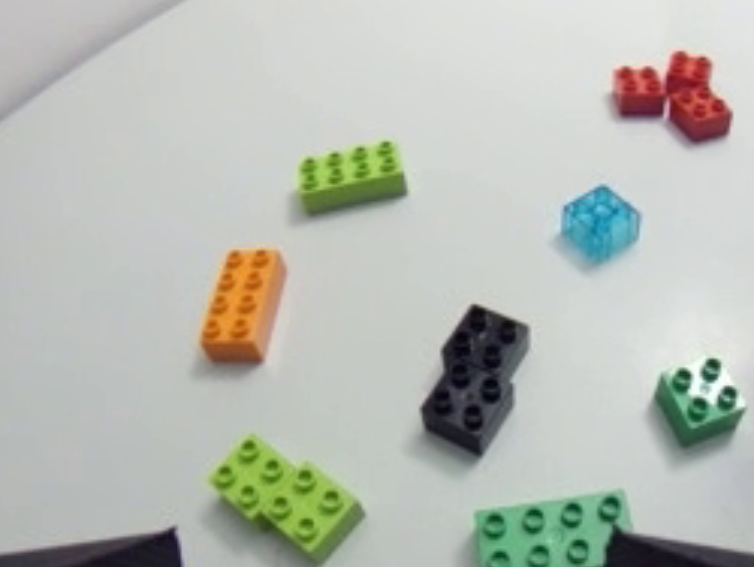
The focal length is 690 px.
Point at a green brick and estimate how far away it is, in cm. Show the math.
Pixel: (547, 538)
Opposite edges: (477, 553), (615, 534)
Span in the image = √((615 - 477)² + (553 - 534)²) = 139 px
True span ≈ 5.6 cm
Depth = focal length · true span / span in the image = 690 · 5.6 / 139 = 27.8 cm
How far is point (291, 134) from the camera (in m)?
0.464
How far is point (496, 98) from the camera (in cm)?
45.1
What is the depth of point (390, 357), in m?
0.347
